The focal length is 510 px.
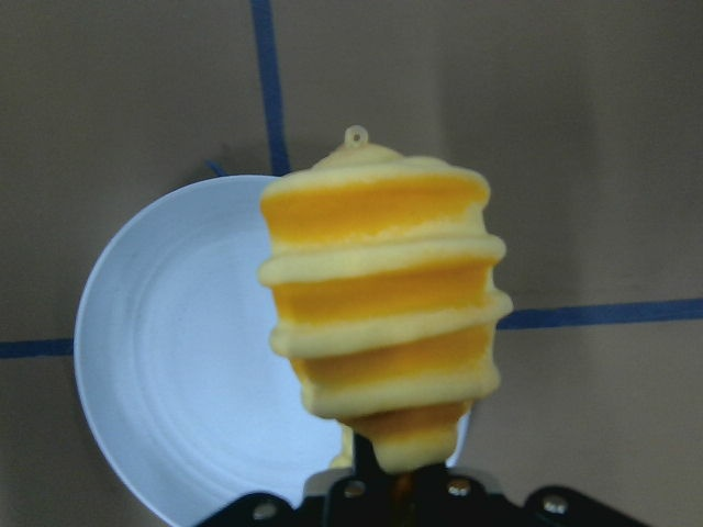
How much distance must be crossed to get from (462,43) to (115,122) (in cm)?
18.2

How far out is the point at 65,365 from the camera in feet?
0.990

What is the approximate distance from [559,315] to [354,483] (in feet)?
0.555

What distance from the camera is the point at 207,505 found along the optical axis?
0.934 feet

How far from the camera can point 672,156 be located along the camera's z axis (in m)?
0.230

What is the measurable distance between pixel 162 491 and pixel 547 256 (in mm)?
240

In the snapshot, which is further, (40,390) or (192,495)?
(40,390)

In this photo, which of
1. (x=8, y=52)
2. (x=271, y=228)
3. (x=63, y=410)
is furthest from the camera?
(x=63, y=410)

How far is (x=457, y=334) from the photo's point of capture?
127 millimetres

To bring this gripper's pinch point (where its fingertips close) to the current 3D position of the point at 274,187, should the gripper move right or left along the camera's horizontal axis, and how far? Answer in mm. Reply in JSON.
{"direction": "left", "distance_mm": 32}

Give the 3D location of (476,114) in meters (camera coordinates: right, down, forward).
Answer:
(0.058, -0.070, 0.241)

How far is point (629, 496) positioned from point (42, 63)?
0.381 meters

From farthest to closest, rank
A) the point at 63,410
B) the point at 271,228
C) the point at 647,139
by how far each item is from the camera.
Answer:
the point at 63,410, the point at 647,139, the point at 271,228

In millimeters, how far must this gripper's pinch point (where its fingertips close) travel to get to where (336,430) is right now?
121

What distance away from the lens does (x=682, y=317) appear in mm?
241

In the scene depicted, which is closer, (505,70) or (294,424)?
(505,70)

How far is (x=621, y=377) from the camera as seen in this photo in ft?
0.818

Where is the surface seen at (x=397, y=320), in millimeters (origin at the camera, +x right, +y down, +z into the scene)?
(10, 14, 123)

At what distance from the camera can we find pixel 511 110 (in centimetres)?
23.8

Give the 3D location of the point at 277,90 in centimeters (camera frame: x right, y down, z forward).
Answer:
(-3.8, -8.6, 25.4)

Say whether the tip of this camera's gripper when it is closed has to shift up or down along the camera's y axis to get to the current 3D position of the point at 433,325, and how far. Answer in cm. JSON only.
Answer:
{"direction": "up", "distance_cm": 4.3}

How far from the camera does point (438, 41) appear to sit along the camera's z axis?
0.781ft

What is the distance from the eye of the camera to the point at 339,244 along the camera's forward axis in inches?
4.96

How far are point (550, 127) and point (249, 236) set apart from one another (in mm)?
156

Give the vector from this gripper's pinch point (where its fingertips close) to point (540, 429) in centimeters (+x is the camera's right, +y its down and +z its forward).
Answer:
(8.4, 2.7, 10.0)

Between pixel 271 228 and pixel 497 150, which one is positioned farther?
pixel 497 150

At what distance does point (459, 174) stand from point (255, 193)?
0.447 ft
